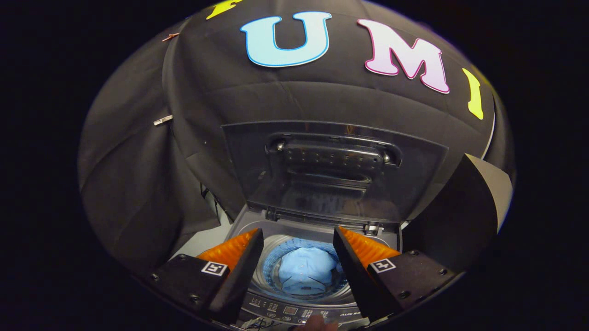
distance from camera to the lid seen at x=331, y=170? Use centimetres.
22.4 cm

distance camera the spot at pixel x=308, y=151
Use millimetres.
212 mm

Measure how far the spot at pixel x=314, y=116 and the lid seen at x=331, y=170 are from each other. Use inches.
12.9 in

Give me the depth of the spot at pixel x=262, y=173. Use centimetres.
26.7 cm

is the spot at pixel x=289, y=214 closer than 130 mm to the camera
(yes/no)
No

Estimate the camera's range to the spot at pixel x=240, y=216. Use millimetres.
297 mm

